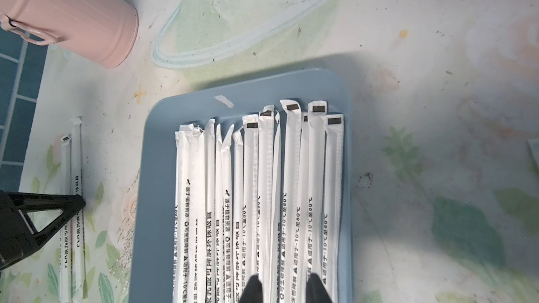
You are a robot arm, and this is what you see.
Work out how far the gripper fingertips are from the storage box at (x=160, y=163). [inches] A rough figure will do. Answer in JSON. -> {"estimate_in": 7}
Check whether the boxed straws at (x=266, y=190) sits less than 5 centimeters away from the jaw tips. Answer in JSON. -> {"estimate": false}
